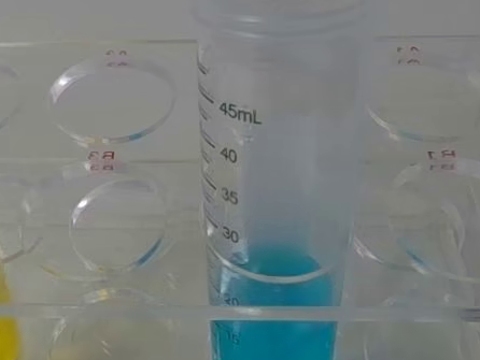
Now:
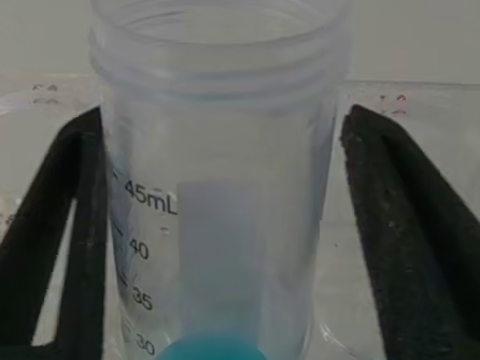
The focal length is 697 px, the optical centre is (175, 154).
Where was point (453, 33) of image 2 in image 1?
out of view
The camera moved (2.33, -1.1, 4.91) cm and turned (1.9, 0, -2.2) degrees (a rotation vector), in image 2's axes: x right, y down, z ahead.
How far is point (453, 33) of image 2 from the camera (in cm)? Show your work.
Match in image 1: out of view, so can't triangulate
Depth by eye ~ 28.1 cm
